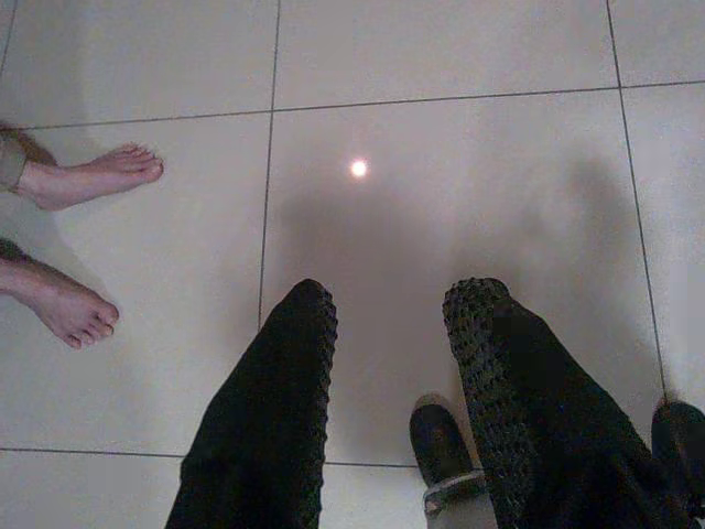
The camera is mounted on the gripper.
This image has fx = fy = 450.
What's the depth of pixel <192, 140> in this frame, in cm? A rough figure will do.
Around 76cm
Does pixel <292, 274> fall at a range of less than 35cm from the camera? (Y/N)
N
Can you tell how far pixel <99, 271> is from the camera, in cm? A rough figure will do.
Around 74cm
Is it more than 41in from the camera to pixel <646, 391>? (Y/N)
N
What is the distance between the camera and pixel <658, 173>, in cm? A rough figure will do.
Around 64cm
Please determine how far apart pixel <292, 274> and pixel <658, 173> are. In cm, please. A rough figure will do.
Around 55cm
